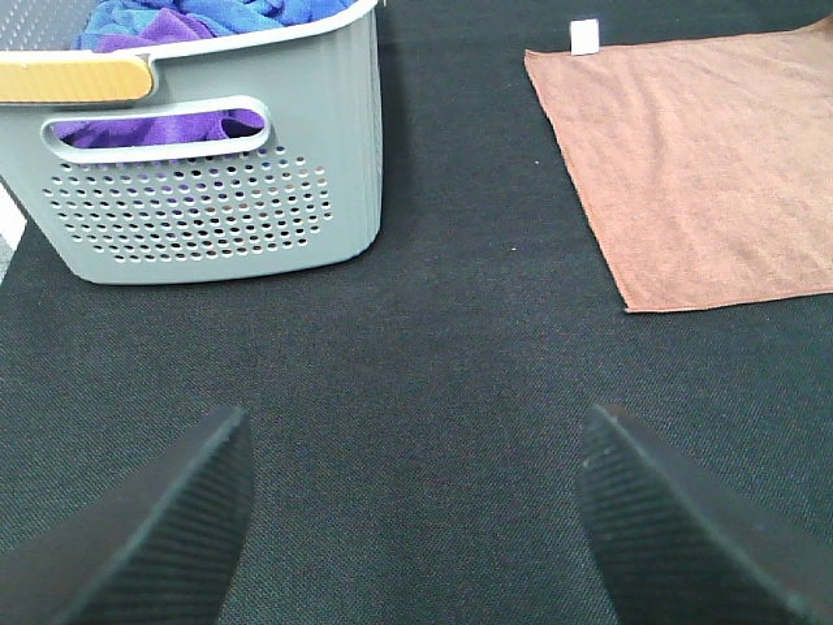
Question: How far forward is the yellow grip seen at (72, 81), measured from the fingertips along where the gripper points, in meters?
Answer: 0.239

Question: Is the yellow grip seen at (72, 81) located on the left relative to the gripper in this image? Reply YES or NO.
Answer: YES

